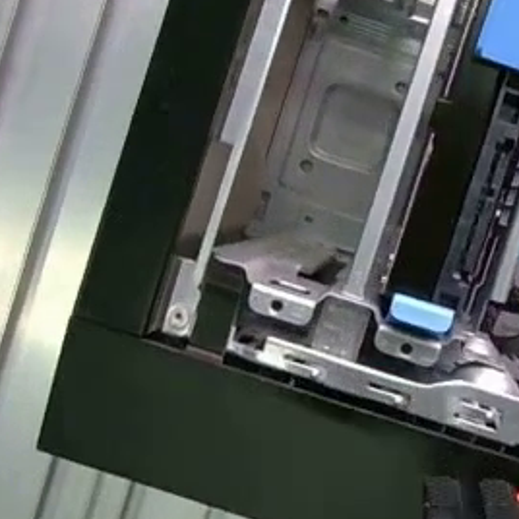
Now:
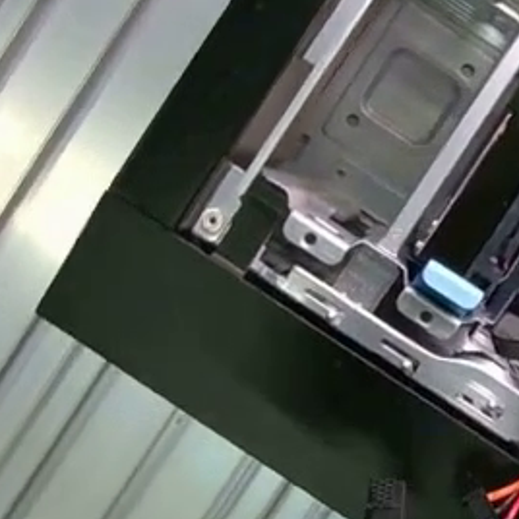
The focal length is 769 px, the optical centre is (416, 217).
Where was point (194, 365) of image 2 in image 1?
[198, 457]
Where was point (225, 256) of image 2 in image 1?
[199, 346]
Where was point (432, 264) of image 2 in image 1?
[397, 297]
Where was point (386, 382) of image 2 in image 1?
[382, 423]
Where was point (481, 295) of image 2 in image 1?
[451, 313]
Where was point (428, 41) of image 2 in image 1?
[357, 70]
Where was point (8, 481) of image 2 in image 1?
out of view
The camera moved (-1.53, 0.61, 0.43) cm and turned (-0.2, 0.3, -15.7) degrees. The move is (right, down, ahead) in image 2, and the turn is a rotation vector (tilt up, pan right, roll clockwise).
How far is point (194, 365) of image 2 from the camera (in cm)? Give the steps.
In image 1: (198, 457)
Lens distortion: small
Corrected for the turn = (198, 457) rotated by (0.2, -0.3, 15.7) degrees = (137, 386)
Parallax in x = 137 - 194 = -57 px
Pixels from centre = 137 - 416 = -279 px
Depth = (focal length * move right - pixels from centre * move ahead) / parallax = (769 * (-1.53) - (-279) * 0.43) / (-57) = (-1176.57 - (-119.97)) / (-57) = -1056.6 / (-57) = 18.5 cm
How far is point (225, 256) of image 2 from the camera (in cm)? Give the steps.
In image 1: (199, 346)
Lens distortion: small
Corrected for the turn = (199, 346) rotated by (0.2, -0.3, 15.7) degrees = (168, 279)
Parallax in x = 168 - 225 = -57 px
Pixels from centre = 168 - 416 = -248 px
Depth = (focal length * move right - pixels from centre * move ahead) / parallax = (769 * (-1.53) - (-248) * 0.43) / (-57) = (-1176.57 - (-106.64)) / (-57) = -1069.93 / (-57) = 18.8 cm
